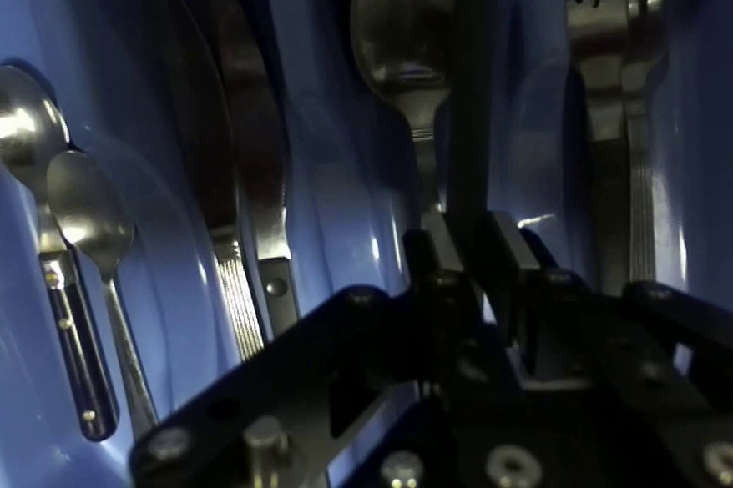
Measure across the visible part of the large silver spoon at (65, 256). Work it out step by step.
Physical span ~ 14.6 cm
Edges: (4, 66), (117, 415)
Apparent span = sqrt((117 - 4)**2 + (415 - 66)**2) = 367 px
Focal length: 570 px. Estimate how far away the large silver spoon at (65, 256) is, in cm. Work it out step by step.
Distance from the camera = focal length * physical span / apparent span = 570 * 14.6 / 367 = 22.7 cm
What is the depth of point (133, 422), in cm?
23.9
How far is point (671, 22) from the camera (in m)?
0.184
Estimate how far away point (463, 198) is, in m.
0.165
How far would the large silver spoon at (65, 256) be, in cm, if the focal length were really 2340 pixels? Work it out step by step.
Distance from the camera = focal length * physical span / apparent span = 2340 * 14.6 / 367 = 93.1 cm
